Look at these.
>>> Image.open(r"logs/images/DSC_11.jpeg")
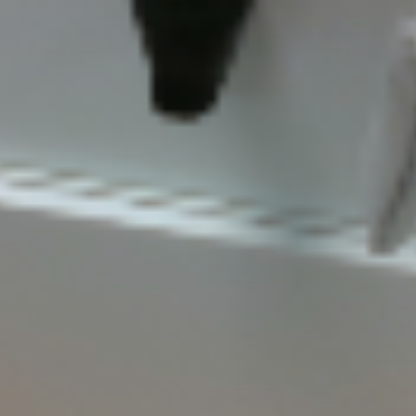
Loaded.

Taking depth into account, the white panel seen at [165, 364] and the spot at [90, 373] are 4.0 cm apart.
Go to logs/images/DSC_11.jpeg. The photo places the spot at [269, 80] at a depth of 35.1 cm.
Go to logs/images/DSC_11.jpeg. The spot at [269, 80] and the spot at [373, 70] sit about 3.6 cm from each other.
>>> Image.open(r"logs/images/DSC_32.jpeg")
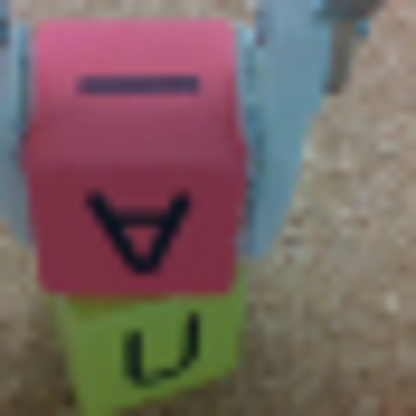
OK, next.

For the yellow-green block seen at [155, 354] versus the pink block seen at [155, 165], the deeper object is the yellow-green block.
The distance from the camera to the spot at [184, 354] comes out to 19.7 cm.
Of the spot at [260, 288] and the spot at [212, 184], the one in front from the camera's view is the spot at [212, 184].
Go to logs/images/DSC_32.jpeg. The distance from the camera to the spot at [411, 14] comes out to 29.2 cm.
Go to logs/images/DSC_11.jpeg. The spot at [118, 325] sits 43.0 cm from the camera.
